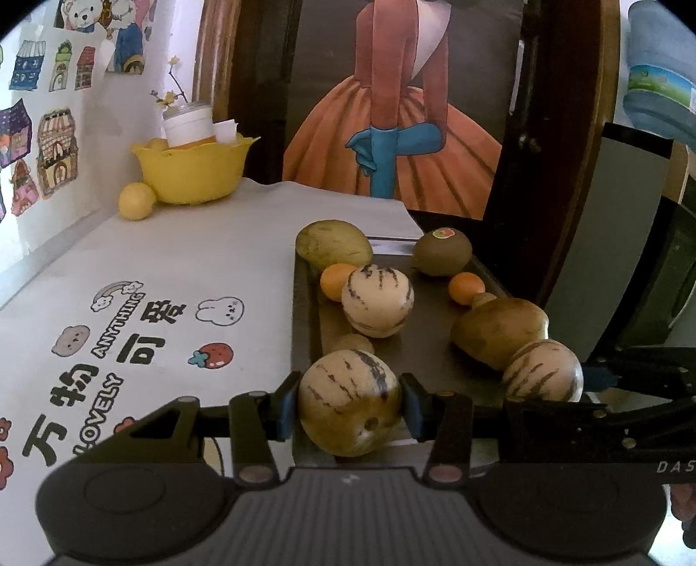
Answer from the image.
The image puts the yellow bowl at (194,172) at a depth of 15.7 inches.
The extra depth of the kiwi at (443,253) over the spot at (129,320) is 3.7 inches.
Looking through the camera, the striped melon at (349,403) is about 4.9 inches away.
